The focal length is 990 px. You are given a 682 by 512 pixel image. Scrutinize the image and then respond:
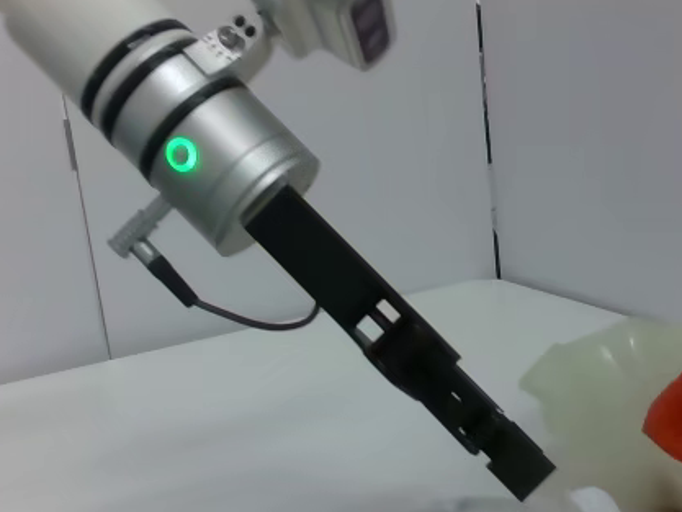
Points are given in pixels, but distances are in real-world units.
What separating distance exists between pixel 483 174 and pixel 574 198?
5.59 inches

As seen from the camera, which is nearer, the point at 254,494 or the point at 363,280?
the point at 363,280

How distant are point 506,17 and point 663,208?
0.260 m

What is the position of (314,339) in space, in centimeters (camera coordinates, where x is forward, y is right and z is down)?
(87.1, -2.3, 7.4)

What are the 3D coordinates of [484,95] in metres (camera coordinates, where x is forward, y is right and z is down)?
(0.987, 0.143, -0.160)

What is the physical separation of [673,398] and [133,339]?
0.531 metres

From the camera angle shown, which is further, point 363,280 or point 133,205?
point 133,205

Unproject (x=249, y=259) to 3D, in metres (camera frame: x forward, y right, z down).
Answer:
(0.926, -0.085, 0.003)

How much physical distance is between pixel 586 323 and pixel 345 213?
0.256 meters

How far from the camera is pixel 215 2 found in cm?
87.7

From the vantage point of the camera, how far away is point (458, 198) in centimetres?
99.8

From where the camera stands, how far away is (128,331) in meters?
0.893

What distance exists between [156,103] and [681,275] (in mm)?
516

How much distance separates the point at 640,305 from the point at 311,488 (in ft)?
1.236

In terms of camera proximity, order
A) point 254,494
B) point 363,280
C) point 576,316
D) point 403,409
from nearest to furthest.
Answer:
point 363,280 < point 254,494 < point 403,409 < point 576,316

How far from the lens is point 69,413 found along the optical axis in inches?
29.71

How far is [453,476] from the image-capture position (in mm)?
569

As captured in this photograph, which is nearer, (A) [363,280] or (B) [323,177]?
(A) [363,280]

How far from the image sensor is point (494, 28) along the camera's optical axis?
0.950 meters

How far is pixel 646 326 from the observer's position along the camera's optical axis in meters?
0.628

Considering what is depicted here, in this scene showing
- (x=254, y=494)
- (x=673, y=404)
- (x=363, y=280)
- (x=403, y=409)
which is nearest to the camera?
(x=363, y=280)

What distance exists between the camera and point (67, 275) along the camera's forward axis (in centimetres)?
86.7

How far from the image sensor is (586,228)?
2.864 ft
